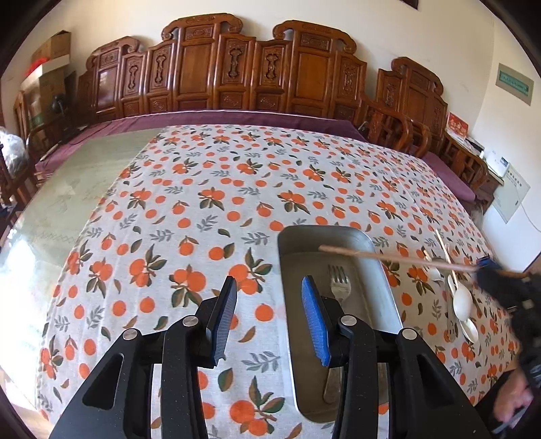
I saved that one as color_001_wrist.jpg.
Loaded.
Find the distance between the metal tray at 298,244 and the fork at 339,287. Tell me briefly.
I get 77 millimeters.
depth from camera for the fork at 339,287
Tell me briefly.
I'd say 228 millimeters.
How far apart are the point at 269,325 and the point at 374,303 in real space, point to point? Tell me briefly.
Roughly 129 millimeters.
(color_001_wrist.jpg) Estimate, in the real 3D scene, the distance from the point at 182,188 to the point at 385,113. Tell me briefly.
Close to 995 millimeters.
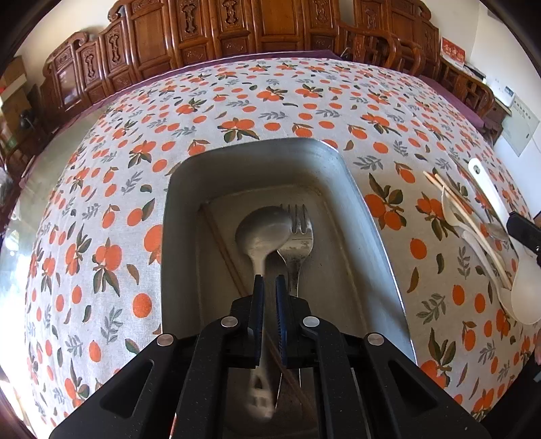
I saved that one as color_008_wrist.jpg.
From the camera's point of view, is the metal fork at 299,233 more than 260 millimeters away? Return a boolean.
false
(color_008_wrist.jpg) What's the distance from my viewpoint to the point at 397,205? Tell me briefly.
It's about 179 millimeters away.
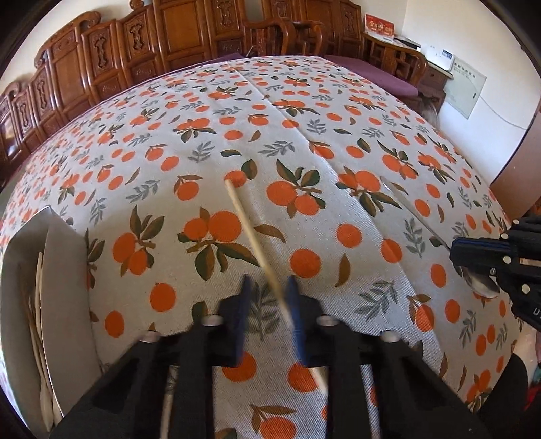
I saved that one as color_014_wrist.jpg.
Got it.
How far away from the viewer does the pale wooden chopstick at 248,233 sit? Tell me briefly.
149 millimeters, roughly.
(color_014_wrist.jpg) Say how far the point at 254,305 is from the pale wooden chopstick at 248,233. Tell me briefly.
Somewhere around 52 millimeters.
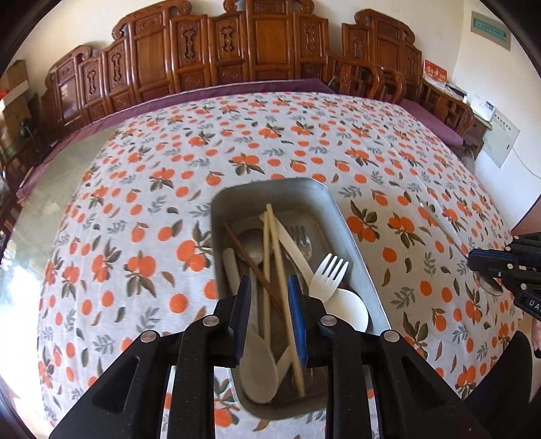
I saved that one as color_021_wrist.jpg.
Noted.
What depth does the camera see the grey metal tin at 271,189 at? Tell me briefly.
Estimated at 223 millimeters.
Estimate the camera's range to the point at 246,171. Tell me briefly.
It's about 306 millimeters away.
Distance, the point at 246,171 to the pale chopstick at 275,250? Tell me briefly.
Just about 155 millimeters.
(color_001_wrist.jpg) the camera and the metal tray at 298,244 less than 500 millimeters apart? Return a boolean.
true
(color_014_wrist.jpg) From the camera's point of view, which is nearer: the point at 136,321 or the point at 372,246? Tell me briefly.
The closer one is the point at 136,321.
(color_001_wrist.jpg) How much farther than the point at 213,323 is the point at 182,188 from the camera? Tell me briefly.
That's about 273 millimeters.
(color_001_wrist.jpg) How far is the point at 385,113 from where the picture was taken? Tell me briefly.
800 millimeters.
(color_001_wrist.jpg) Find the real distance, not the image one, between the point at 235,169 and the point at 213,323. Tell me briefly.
Roughly 369 millimeters in a straight line.
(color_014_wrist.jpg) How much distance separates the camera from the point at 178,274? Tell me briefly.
Roughly 132 millimeters.
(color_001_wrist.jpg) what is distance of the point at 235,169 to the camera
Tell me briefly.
The depth is 408 millimeters.
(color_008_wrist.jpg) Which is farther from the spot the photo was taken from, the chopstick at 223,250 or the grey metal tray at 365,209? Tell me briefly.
The chopstick, by depth.
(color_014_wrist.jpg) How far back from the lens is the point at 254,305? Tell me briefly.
Maybe 123 millimeters.
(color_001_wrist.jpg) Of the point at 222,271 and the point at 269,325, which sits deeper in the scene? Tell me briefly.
The point at 222,271 is further.
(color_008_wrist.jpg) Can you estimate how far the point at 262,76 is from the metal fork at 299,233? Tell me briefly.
My estimate is 375 millimeters.
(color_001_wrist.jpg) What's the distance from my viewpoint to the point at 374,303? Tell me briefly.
Estimated at 219 millimeters.
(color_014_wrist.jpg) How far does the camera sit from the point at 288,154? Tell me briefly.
Its depth is about 195 millimeters.
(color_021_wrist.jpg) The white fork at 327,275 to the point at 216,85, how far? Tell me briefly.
About 1231 millimeters, straight-line.
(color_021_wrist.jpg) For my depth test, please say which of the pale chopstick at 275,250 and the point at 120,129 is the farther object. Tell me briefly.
Looks like the point at 120,129.
